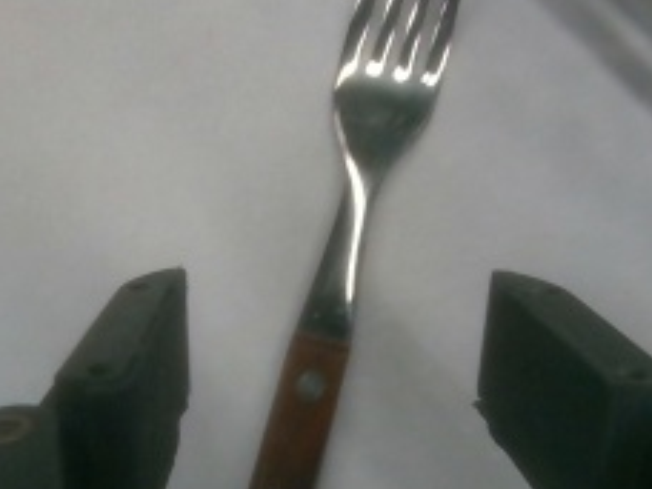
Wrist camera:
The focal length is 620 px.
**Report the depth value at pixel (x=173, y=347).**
9.2 cm, roughly.

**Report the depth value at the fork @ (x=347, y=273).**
14.8 cm, roughly.

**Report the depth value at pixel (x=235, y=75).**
15.3 cm, roughly.

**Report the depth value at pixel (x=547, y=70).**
15.5 cm, roughly.

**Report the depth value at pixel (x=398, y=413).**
14.6 cm, roughly.

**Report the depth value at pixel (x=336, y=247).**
14.9 cm, roughly.

